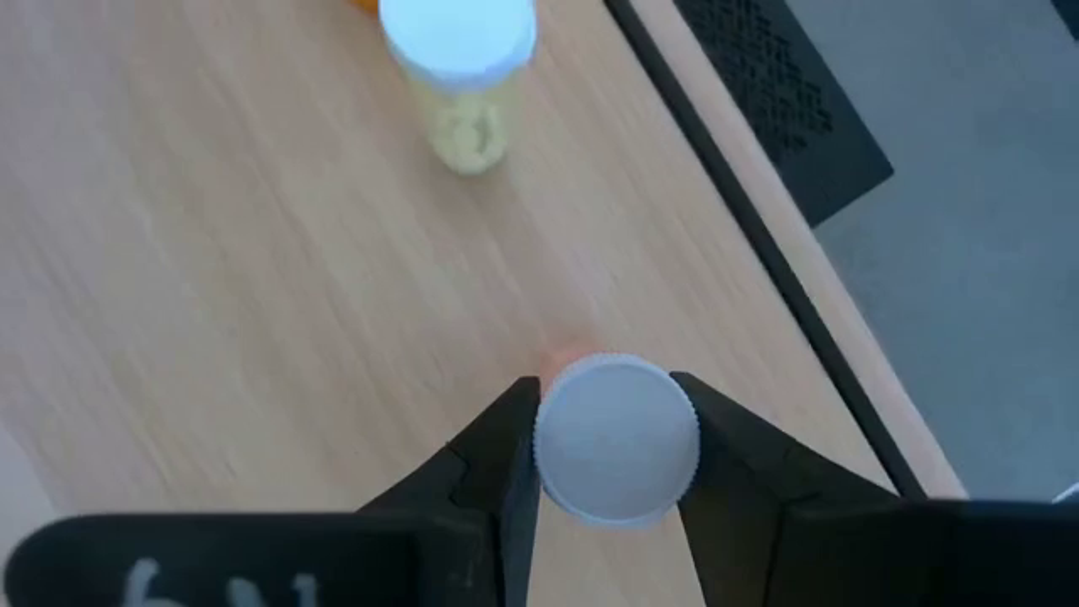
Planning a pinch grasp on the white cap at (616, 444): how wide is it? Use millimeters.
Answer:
Looks like 25 millimeters.
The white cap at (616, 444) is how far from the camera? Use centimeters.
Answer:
8.5 centimeters.
